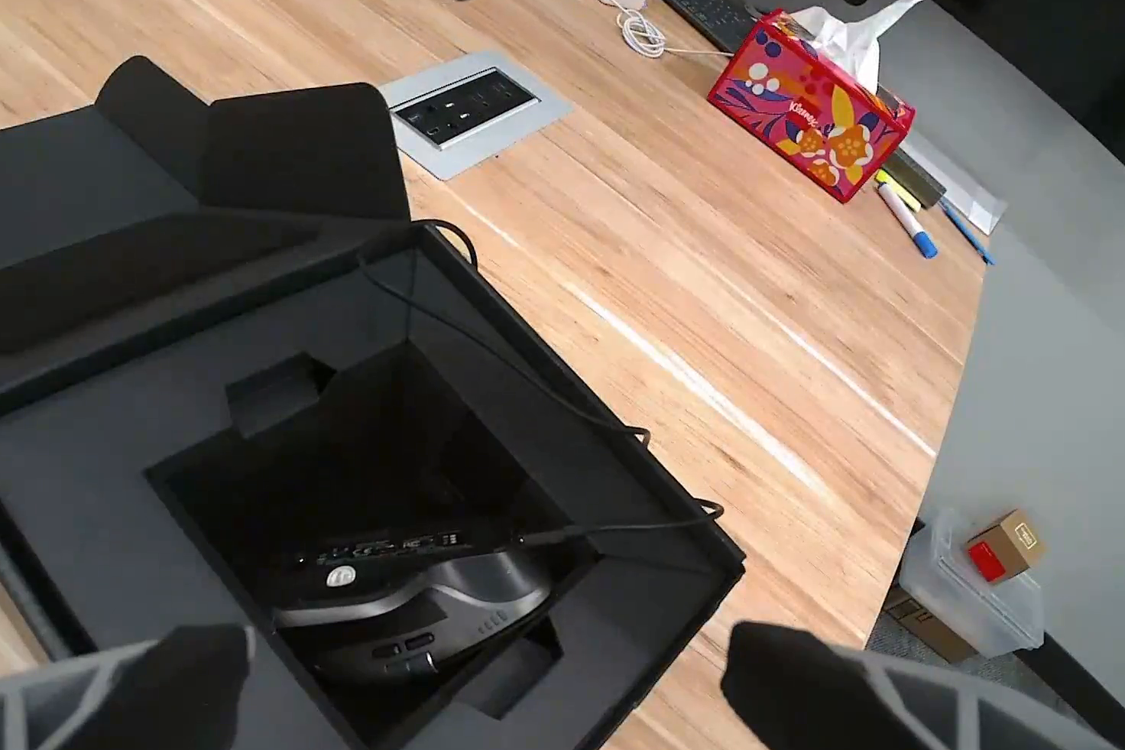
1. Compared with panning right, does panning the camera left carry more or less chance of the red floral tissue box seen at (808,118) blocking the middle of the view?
less
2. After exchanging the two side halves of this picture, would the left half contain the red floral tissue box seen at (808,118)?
yes
